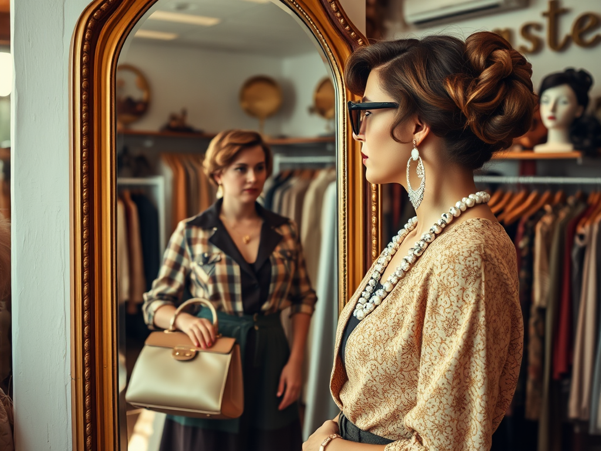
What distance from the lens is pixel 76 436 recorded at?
122 cm

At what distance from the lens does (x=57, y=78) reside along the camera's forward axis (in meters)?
1.17

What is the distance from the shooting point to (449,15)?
2756mm

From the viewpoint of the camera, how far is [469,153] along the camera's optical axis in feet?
3.25

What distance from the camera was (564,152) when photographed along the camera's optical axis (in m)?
2.28

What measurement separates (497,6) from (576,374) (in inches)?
63.9

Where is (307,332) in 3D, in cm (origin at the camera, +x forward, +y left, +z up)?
(170, -2, -31)

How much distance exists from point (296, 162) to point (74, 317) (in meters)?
1.35

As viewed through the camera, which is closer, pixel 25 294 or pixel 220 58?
pixel 25 294

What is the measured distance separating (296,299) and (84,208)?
746 millimetres

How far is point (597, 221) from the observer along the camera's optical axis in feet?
6.98

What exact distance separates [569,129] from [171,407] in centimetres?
186

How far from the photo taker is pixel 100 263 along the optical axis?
1207mm

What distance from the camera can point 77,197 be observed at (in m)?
1.18

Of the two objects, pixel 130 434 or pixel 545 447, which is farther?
pixel 545 447

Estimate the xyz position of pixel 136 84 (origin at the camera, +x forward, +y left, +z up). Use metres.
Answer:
(1.91, 0.54, 0.47)

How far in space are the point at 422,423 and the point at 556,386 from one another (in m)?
1.62

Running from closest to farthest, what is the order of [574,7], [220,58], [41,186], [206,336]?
1. [41,186]
2. [206,336]
3. [220,58]
4. [574,7]

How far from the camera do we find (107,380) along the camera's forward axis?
123 cm

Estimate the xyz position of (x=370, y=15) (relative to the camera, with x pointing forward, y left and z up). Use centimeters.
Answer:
(285, -34, 104)

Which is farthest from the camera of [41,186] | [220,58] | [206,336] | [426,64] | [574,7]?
[574,7]

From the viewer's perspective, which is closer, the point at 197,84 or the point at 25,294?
the point at 25,294

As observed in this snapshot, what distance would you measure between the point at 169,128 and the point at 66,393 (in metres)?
1.23
